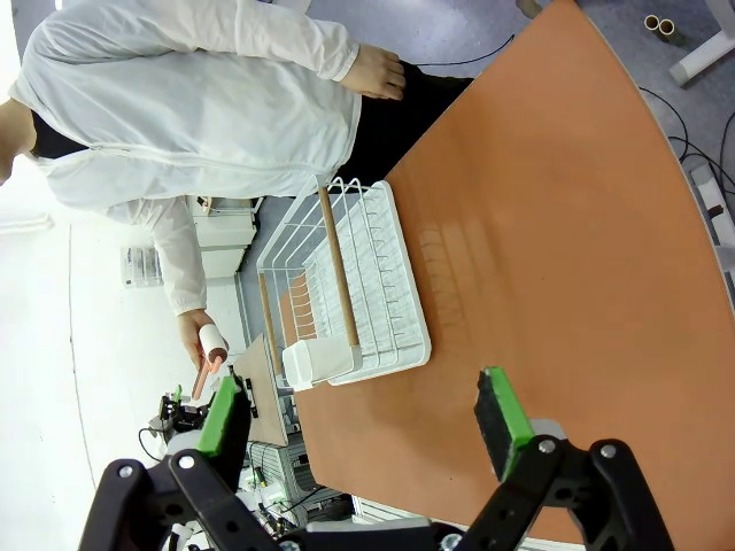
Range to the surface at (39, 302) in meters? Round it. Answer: ~2.9 metres
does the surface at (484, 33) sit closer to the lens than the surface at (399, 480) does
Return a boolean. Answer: False
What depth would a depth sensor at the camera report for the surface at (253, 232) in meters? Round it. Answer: ~3.5 metres
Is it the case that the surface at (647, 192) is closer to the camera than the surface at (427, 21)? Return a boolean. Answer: True
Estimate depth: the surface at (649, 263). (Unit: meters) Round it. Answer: ~0.3 metres
